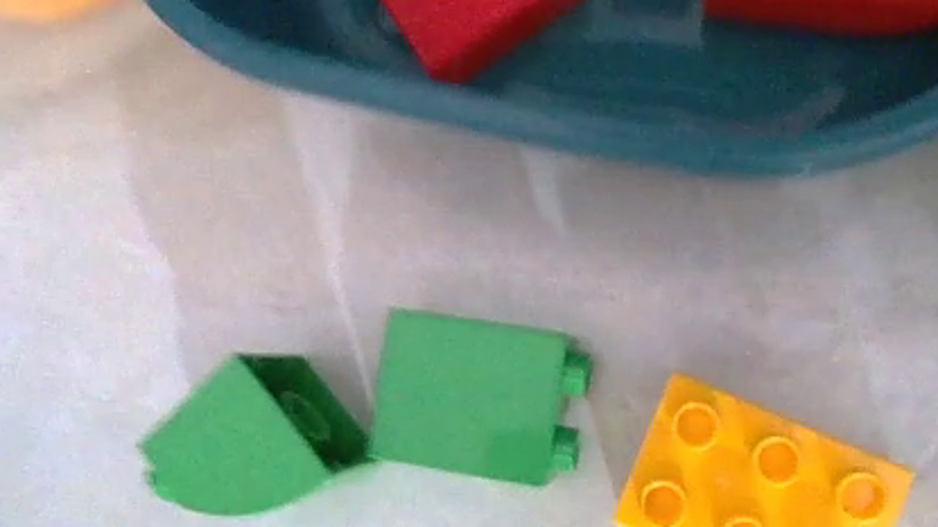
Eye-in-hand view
Q1. Suppose the yellow lego at (740, 487) and the green lego at (473, 394) trade spots. Would the yellow lego at (740, 487) then be the one farther left in the image?
A1. yes

Q2. Measuring x from the photo's centre, increasing to the left, is the yellow lego at (740, 487)'s horizontal error negative or positive?
A2. negative

Q3. If a gradient fades the image to black at its top edge, which of the yellow lego at (740, 487) or the green lego at (473, 394) would be dimmed more?
A3. the green lego

